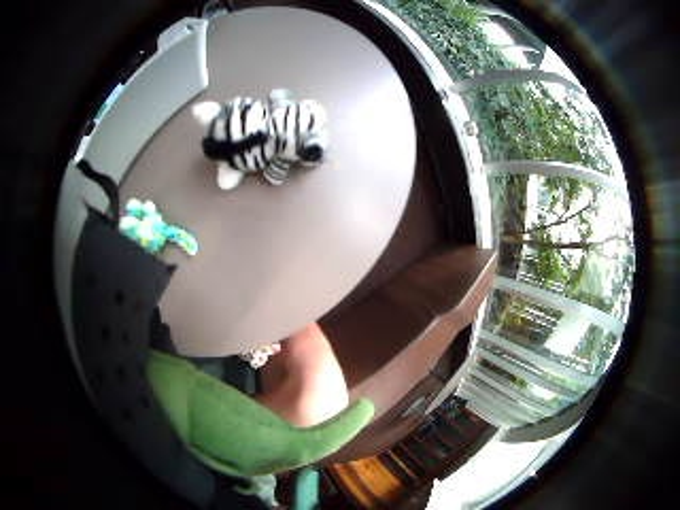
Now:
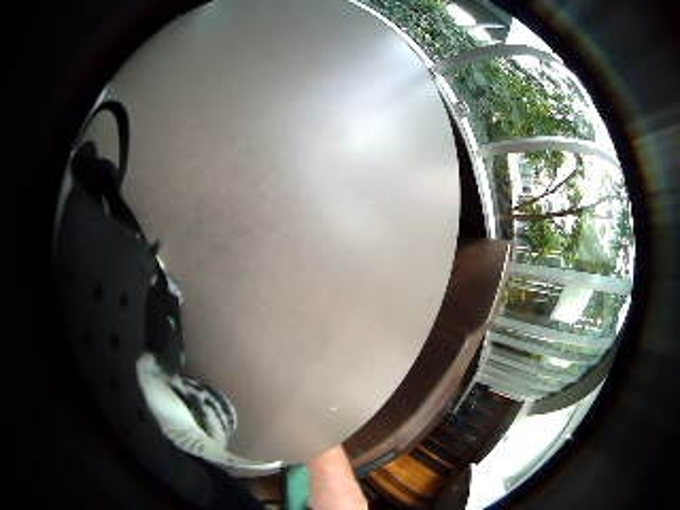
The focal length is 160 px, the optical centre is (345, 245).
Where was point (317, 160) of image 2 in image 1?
[335, 160]
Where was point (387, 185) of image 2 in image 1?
[360, 172]
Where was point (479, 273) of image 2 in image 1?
[461, 270]
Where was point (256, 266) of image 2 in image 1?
[312, 185]
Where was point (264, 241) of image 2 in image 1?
[316, 179]
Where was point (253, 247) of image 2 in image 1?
[313, 180]
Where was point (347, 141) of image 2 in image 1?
[346, 154]
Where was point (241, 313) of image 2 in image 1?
[304, 198]
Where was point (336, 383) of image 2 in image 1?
[326, 247]
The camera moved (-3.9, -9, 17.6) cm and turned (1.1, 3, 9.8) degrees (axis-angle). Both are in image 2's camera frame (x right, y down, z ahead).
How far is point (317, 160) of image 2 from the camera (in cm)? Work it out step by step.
In image 1: (335, 160)
Lens distortion: too large to triangulate
Estimated depth ≈ 7.8 cm
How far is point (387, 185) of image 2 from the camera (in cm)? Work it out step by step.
In image 1: (360, 172)
Lens distortion: small
Corrected for the turn = (360, 172) rotated by (-1.1, -3, -9.8) degrees = (339, 175)
Disparity in x = 339 - 387 = -48 px
Pixels from centre = 339 - 345 = -6 px
Depth = (focal length × move right - pixels from centre × move ahead) / disparity = (160 × (-3.9) - (-6) × 17.6) / (-48) = (-624 - (-105.6)) / (-48) = -518.4 / (-48) = 10.8 cm
